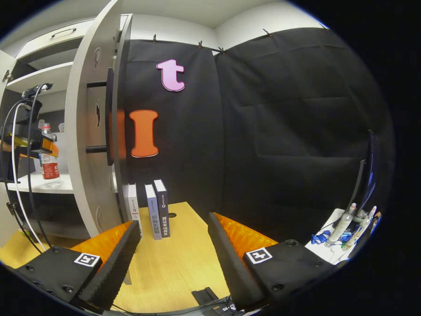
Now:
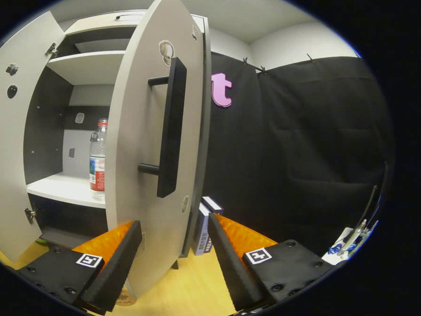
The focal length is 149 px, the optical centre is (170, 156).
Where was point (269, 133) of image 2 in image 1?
[231, 111]
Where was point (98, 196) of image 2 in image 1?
[48, 184]
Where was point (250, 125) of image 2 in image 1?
[208, 106]
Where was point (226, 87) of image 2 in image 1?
[178, 72]
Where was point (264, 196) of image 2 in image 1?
[234, 177]
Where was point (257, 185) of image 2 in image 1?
[226, 166]
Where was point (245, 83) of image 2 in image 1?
[199, 65]
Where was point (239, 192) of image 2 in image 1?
[205, 174]
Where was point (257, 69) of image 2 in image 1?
[215, 51]
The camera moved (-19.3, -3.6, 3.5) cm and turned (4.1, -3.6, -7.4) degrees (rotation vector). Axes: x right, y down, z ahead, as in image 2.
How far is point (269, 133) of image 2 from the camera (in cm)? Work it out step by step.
Same point in image 1: (231, 111)
Lens distortion: too large to triangulate
Estimated depth ≈ 88.7 cm
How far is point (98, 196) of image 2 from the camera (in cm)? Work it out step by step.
Same point in image 1: (48, 184)
Lens distortion: too large to triangulate
Estimated depth ≈ 33.6 cm
